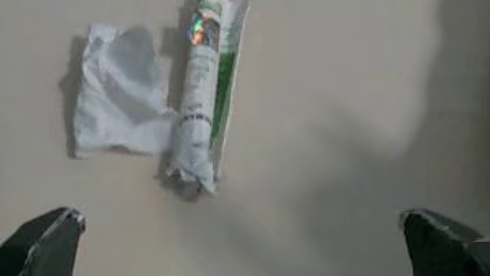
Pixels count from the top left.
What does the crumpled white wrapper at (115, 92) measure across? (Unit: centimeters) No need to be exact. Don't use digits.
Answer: Five centimetres
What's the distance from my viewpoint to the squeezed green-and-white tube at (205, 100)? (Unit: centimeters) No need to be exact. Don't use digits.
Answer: Thirty-three centimetres
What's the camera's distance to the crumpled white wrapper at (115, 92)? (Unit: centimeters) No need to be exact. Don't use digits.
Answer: Thirty-three centimetres
